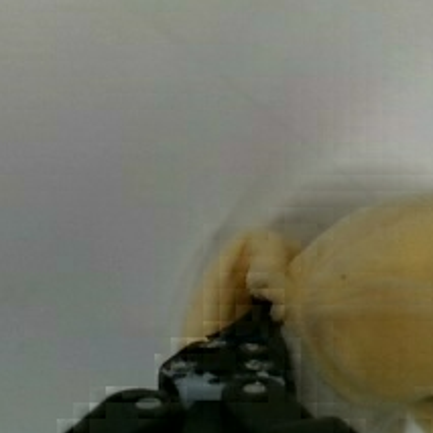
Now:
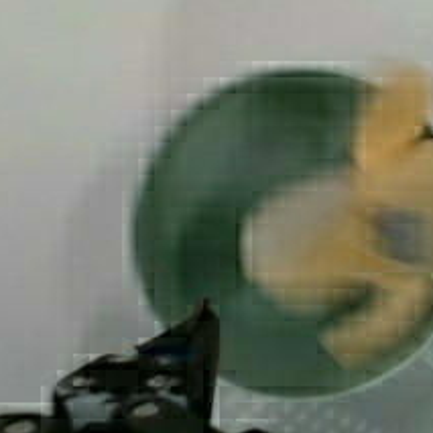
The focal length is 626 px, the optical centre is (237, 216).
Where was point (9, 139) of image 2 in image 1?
out of view
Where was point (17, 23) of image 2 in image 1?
out of view
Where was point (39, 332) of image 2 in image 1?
out of view
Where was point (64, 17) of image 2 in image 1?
out of view
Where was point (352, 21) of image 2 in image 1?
out of view
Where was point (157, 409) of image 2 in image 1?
on the gripper
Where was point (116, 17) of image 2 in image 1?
out of view
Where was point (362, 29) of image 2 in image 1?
out of view
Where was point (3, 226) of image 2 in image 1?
out of view
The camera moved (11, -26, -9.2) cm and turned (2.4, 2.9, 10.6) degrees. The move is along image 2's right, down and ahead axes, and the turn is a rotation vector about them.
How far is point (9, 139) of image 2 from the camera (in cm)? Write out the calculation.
Same point in image 1: out of view, so can't triangulate
Depth ≈ 30.3 cm
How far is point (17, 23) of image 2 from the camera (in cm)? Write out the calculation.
Same point in image 1: out of view, so can't triangulate
Depth ≈ 30.9 cm
